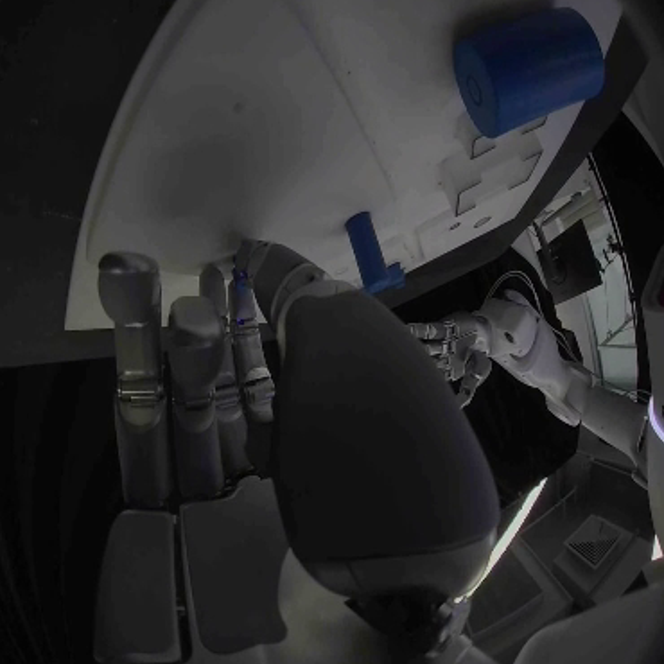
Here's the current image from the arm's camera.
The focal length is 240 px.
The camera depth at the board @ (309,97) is 59 mm.
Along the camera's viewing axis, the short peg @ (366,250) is 138 mm out.
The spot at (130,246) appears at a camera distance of 70 mm.
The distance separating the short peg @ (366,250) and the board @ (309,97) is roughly 86 mm.
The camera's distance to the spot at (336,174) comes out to 98 mm.
